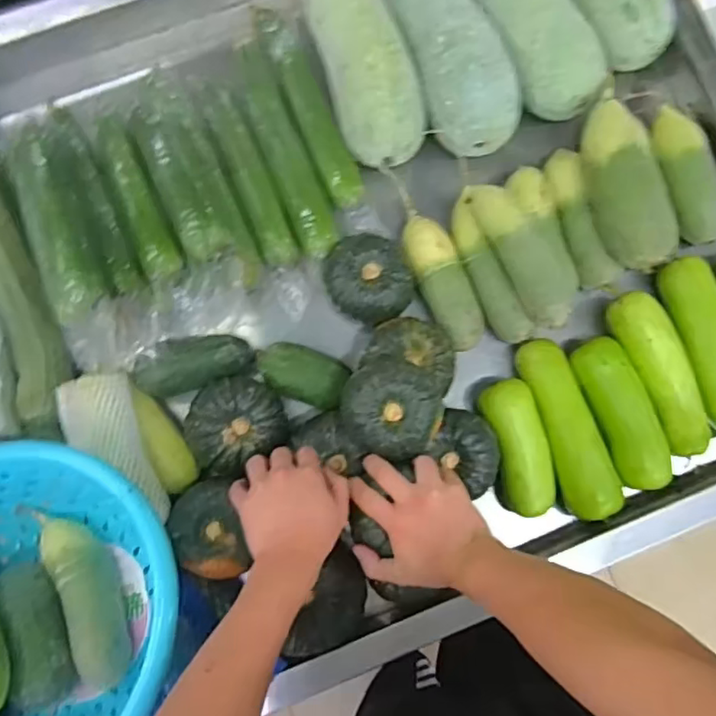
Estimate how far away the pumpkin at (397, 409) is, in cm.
64.7
